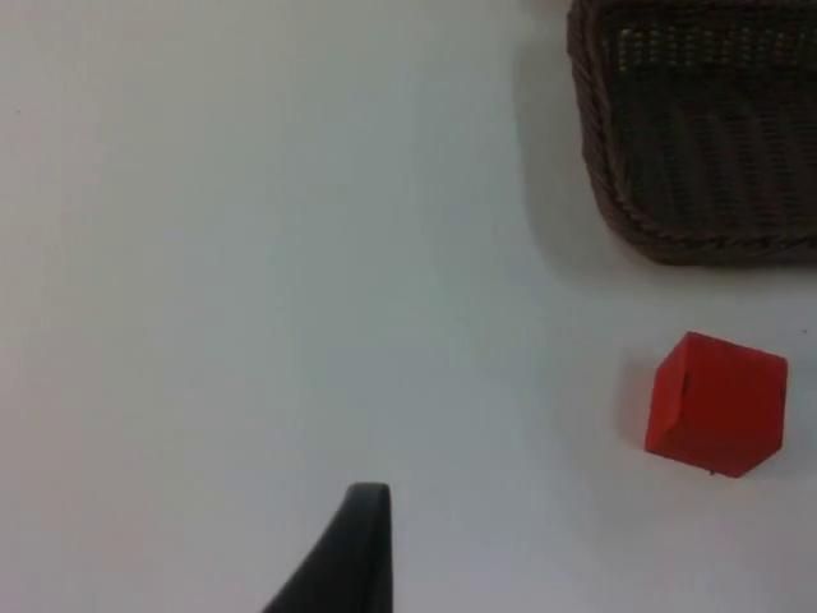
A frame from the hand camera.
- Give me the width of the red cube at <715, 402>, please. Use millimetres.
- ~67mm
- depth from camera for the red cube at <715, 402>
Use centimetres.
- ~37.1cm
